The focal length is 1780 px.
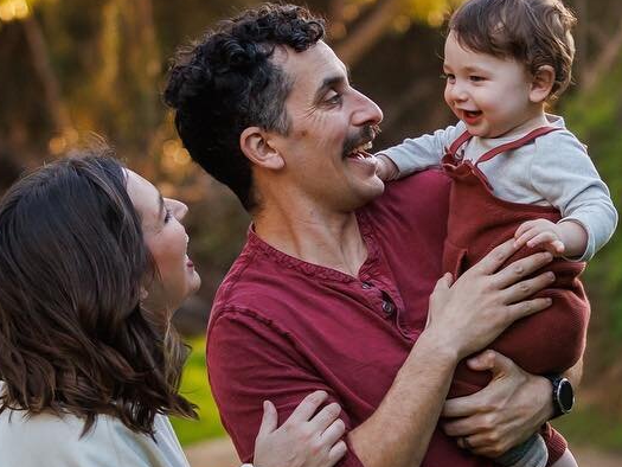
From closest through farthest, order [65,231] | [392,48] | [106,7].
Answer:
1. [65,231]
2. [106,7]
3. [392,48]

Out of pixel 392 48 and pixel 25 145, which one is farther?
pixel 392 48

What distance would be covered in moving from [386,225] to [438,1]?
531 inches

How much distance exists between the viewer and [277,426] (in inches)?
113

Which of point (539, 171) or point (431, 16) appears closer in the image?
point (539, 171)

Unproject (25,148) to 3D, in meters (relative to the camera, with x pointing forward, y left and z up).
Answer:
(17.25, 2.75, 0.81)

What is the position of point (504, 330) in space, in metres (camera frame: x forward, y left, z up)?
(2.98, -0.32, -0.16)

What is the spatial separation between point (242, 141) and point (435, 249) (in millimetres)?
428

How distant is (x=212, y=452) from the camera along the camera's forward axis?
1231 centimetres

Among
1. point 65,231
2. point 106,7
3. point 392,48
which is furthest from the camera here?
point 392,48

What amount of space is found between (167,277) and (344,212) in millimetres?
437

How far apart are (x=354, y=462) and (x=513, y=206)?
0.58 m

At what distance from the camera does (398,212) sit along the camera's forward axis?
3275 mm

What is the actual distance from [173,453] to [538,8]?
1.07 meters

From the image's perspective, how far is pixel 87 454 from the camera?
8.59 feet

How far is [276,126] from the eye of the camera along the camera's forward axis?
3.06 meters

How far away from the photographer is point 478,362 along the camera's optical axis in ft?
9.68

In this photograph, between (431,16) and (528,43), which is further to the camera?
(431,16)

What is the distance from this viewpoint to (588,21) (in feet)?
71.2

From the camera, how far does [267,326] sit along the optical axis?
2.96 meters

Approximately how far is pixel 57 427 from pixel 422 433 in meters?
0.58

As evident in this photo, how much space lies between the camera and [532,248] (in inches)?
119

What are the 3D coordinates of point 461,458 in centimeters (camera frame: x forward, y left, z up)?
(299, -25, -38)
